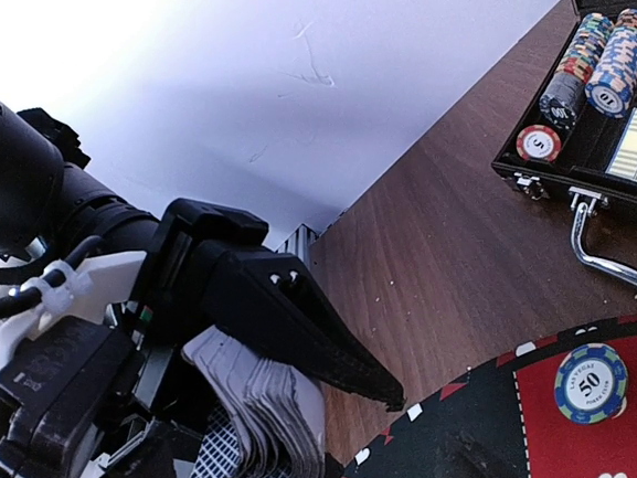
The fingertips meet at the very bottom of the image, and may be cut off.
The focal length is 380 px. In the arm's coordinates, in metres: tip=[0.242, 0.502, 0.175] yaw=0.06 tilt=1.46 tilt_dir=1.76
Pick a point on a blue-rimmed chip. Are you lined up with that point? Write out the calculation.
Blue-rimmed chip: at (592, 375)
Spot straight below the gripper: (305, 458)
Error right in the image ≈ 0.069 m
Error up in the image ≈ 0.038 m
Image right, in the arm's axes = (cos(yaw), sin(yaw)) = (cos(0.06), sin(0.06)) = (0.998, 0.060)
Image up, in the arm's axes = (-sin(yaw), cos(yaw)) = (-0.060, 0.998)
Move = error right × image right + error up × image up = 0.069 × (0.998, 0.060) + 0.038 × (-0.060, 0.998) = (0.067, 0.042) m
Target = tip + move = (0.242, 0.502) + (0.067, 0.042) = (0.309, 0.544) m
Distance to move = √(0.067² + 0.042²) = 0.079 m
Lined up (within 0.02 m)? 0.079 ≥ 0.02, so no
